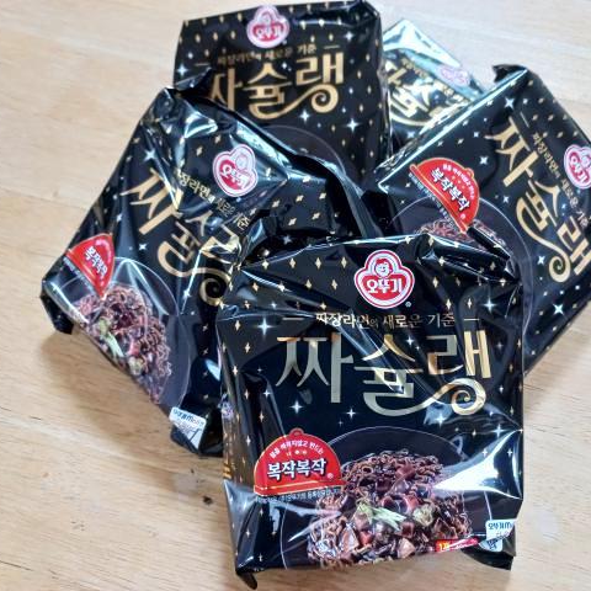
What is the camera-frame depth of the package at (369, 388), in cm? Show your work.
Edge pixels: (369, 240), (369, 563)
Real span parallel to the image plane ≈ 15.9 cm
Span in the image = 563 − 240 = 323 px
Focal length ≈ 570 px
Distance from the camera = focal length × real span ÷ span in the image = 570 × 15.9 ÷ 323 = 28.1 cm
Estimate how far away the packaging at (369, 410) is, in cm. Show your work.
Edge pixels: (369, 240), (369, 563)
Real span parallel to the image plane ≈ 15.9 cm
Span in the image = 563 − 240 = 323 px
Distance from the camera = focal length × real span ÷ span in the image = 570 × 15.9 ÷ 323 = 28.1 cm
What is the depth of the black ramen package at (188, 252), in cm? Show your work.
Edge pixels: (342, 173), (172, 436)
Real span parallel to the image plane ≈ 17.0 cm
Span in the image = √((342 − 172)² + (436 − 173)²) = 313 px
Distance from the camera = focal length × real span ÷ span in the image = 570 × 17.0 ÷ 313 = 31.0 cm
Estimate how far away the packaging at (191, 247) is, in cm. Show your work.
Edge pixels: (352, 181), (173, 440)
Real span parallel to the image plane ≈ 17.0 cm
Span in the image = √((352 − 173)² + (440 − 181)²) = 315 px
Distance from the camera = focal length × real span ÷ span in the image = 570 × 17.0 ÷ 315 = 30.8 cm
